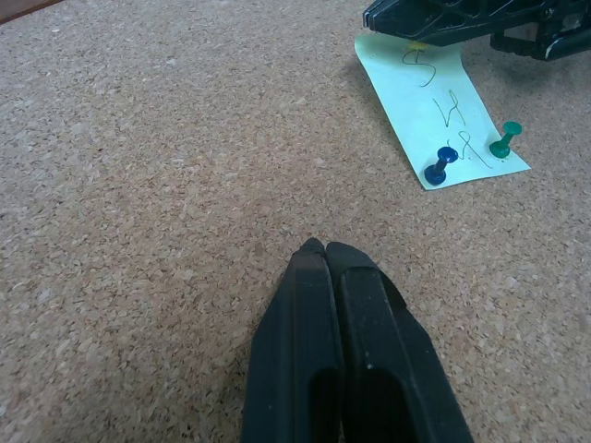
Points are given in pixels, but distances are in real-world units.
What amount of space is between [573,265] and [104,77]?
18.7 cm

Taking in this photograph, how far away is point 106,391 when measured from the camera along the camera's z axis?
8.1 centimetres

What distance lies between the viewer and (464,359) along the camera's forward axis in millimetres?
94

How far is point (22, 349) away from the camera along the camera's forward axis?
0.08 meters

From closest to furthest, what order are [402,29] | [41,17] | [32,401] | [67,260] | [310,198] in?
[32,401] < [67,260] < [310,198] < [402,29] < [41,17]

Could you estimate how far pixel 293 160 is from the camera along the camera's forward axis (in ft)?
0.43

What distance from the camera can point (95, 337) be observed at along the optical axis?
88mm

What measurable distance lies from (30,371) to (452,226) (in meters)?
0.12

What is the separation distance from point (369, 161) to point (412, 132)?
0.02m

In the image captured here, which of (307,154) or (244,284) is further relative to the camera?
(307,154)

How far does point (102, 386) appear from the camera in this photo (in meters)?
0.08

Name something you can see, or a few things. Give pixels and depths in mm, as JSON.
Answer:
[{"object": "green pushpin", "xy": [505, 140], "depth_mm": 140}, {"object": "blue pushpin", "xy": [442, 165], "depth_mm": 125}]

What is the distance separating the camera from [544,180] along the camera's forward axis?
0.459 ft

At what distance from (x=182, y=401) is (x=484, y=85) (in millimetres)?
187

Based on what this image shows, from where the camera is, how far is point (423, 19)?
5.74 inches

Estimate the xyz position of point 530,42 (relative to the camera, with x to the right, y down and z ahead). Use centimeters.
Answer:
(10.1, -7.8, 15.6)

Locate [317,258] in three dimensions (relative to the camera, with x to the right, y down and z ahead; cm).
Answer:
(0.5, 0.9, 8.9)

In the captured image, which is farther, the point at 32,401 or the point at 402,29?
the point at 402,29
